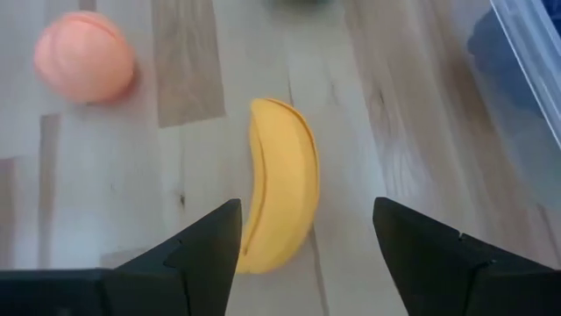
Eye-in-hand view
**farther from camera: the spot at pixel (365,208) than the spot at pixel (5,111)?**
No

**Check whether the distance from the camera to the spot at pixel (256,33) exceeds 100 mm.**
Yes

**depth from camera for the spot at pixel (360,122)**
About 172 mm

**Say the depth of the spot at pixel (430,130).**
About 166 mm

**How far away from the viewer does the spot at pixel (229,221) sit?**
About 87 mm

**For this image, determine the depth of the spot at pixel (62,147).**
About 193 mm

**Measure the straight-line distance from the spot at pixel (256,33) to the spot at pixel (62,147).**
About 153 mm

